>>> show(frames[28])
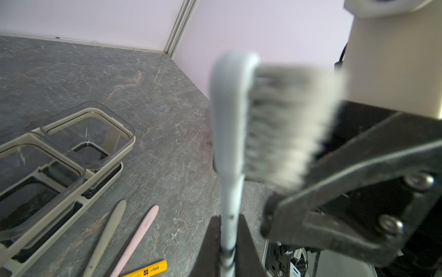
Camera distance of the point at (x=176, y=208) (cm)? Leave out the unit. 31.6
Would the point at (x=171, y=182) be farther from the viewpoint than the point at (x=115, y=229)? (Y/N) Y
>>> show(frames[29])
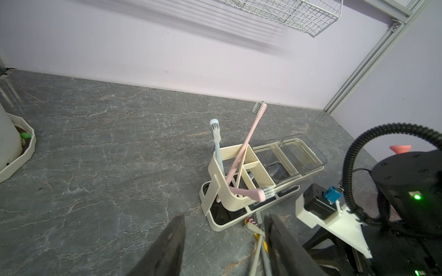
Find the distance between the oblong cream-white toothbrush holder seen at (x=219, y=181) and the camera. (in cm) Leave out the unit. 22.0
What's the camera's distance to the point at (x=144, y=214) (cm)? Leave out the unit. 25.6
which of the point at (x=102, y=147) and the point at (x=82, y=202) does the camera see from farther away point at (x=102, y=147)
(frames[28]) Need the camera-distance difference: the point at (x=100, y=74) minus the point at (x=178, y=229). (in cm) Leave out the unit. 10.7
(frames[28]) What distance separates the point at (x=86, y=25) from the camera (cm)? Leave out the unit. 43.6
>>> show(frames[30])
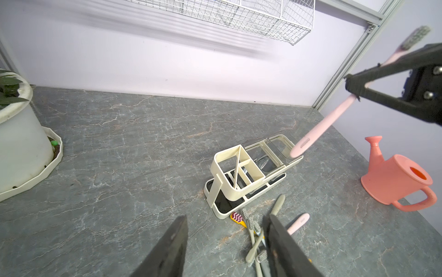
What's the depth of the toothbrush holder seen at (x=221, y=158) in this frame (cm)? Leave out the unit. 30.9
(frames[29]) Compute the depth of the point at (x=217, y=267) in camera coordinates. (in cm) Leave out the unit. 23.7
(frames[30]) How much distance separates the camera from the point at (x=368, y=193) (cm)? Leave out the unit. 49.2
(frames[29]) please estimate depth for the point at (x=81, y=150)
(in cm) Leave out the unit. 29.6
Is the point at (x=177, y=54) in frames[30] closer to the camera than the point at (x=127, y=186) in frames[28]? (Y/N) N
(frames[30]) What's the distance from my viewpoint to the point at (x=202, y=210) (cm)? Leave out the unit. 32.7
